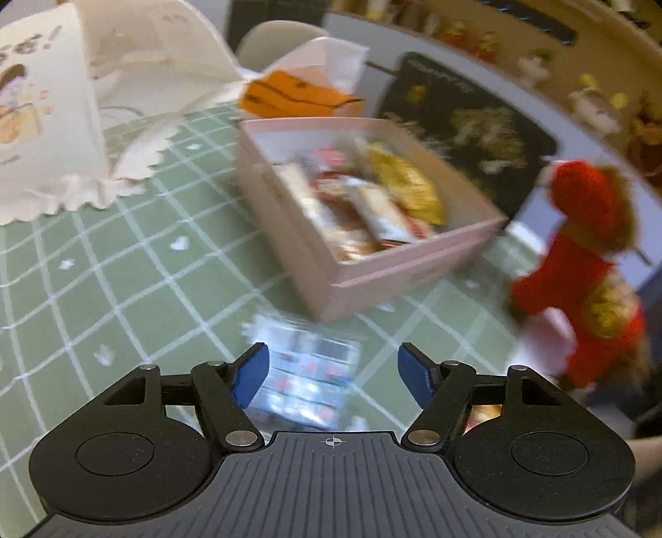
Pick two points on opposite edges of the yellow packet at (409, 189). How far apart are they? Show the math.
True size ≈ 10.9 cm
Edges: (364, 148), (444, 220)
Apparent size = √((444 - 364)² + (220 - 148)²) = 108 px
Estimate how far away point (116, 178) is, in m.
0.252
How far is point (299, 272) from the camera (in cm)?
22.1
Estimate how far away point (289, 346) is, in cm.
18.9
